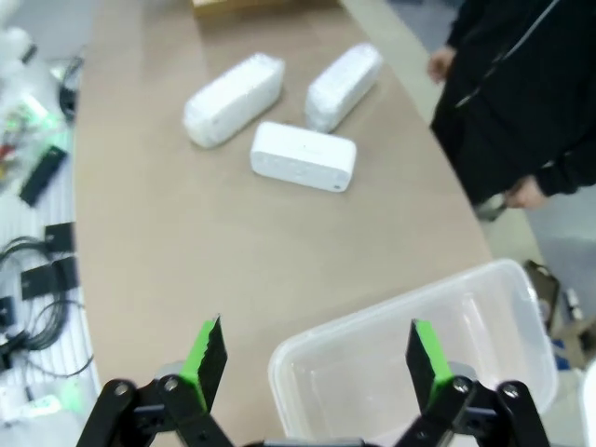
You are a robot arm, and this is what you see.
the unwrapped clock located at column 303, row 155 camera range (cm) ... 41.7
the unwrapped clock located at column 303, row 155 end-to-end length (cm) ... 13.3
